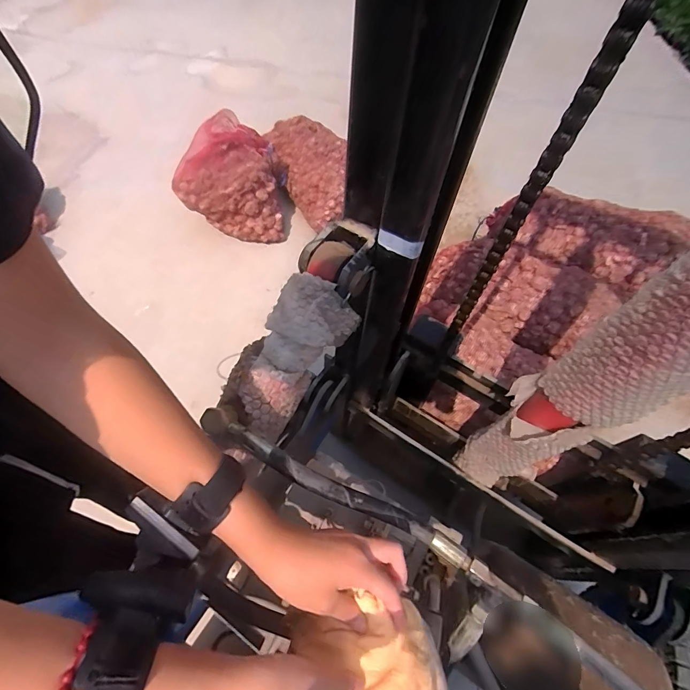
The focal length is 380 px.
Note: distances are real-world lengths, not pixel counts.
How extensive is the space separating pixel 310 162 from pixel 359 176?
4.660 ft

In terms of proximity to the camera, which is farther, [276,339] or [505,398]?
[505,398]

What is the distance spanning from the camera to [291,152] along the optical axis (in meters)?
1.697

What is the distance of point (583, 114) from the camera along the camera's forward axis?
0.311 m

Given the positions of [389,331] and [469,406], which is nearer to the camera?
[389,331]

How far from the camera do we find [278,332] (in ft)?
1.381

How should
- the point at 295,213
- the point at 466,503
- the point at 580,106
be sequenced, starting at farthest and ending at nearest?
the point at 295,213 → the point at 466,503 → the point at 580,106

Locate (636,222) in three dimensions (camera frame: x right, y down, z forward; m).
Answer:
(0.944, -0.396, 1.224)

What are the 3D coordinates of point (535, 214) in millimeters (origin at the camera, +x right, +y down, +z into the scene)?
(674, -460, 1334)

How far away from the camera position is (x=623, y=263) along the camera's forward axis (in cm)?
122.8

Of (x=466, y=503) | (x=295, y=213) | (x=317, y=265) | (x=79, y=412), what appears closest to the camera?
(x=79, y=412)

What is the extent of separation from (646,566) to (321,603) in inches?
24.56

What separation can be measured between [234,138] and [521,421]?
156.9 centimetres

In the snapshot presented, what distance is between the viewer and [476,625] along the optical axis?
38.1cm

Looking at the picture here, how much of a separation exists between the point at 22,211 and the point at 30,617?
0.227 metres

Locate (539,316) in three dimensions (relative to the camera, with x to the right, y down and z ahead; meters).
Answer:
(0.600, -0.087, 1.164)

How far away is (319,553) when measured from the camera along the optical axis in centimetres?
29.8

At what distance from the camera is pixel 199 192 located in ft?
4.949

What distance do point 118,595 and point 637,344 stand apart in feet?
1.530

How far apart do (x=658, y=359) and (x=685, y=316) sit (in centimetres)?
5.2

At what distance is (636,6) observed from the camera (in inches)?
9.88

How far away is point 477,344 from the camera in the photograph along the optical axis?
103.2 centimetres
